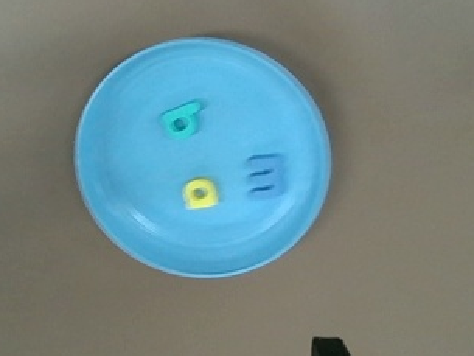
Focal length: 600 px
In this image, is the blue plate narrower than 0.4 meters? True or false?
True

Quick one: depth of the blue plate in m? Number only.
0.489

